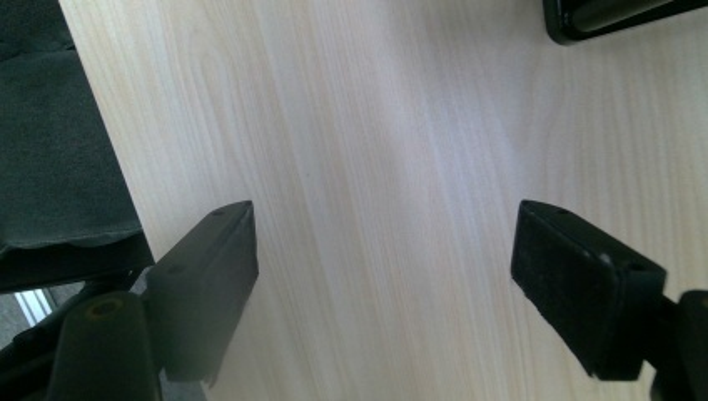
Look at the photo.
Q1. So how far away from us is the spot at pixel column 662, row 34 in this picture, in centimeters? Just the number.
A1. 19

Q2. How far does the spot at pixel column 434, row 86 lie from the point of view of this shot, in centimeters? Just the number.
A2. 20

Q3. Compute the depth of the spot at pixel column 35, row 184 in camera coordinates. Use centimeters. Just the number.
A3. 30

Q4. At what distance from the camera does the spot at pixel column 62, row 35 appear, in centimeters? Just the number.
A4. 34

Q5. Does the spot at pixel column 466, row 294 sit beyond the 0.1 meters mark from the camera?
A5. Yes.

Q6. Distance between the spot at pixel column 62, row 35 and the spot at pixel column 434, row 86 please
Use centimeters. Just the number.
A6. 36

